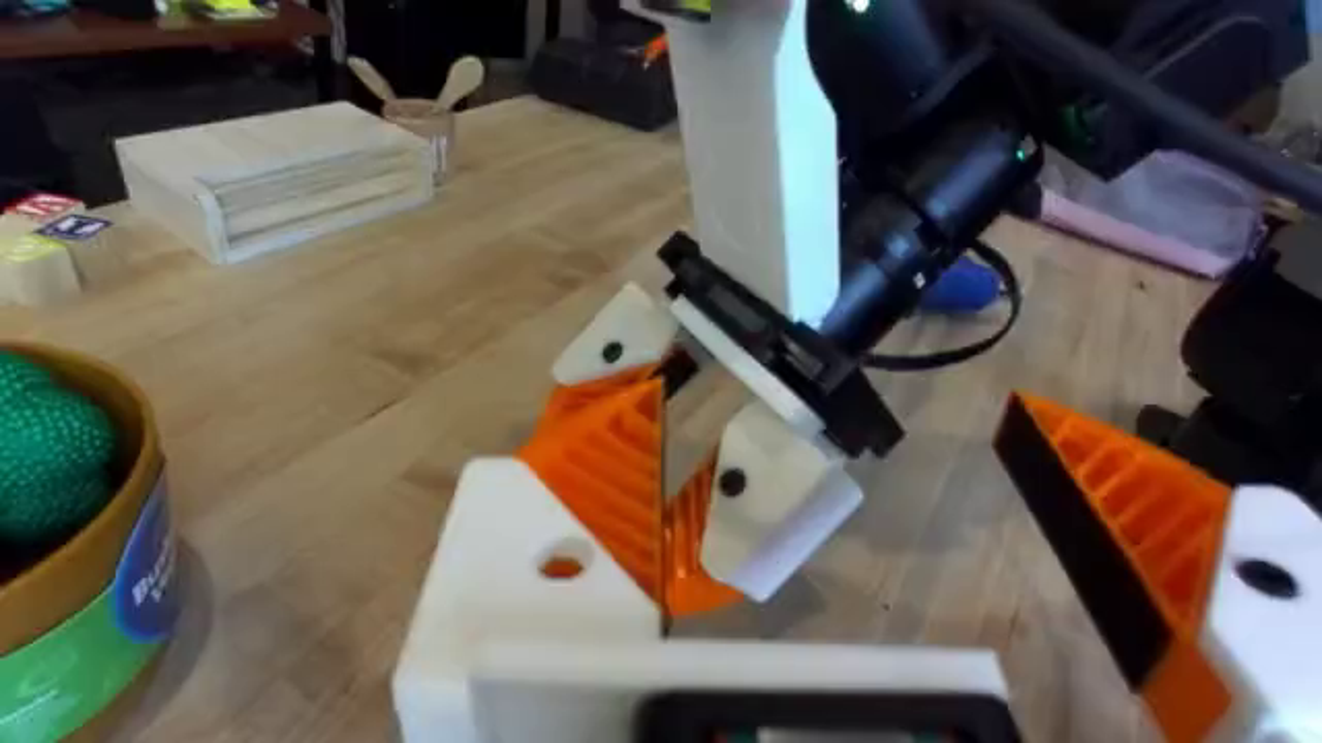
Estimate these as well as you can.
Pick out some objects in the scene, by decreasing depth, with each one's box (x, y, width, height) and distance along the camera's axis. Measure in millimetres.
clear plastic bag: [1041, 151, 223, 111]; 747 mm
wooden spoon: [434, 56, 51, 55]; 657 mm
small wooden cup: [382, 99, 75, 87]; 657 mm
wooden spoon: [347, 56, 50, 47]; 616 mm
blue plastic object: [919, 258, 83, 56]; 604 mm
white wooden box: [116, 103, 318, 161]; 524 mm
wooden block: [4, 192, 83, 37]; 487 mm
wooden block: [37, 215, 89, 74]; 485 mm
green ball: [0, 355, 116, 192]; 249 mm
round cardboard container: [0, 343, 163, 398]; 209 mm

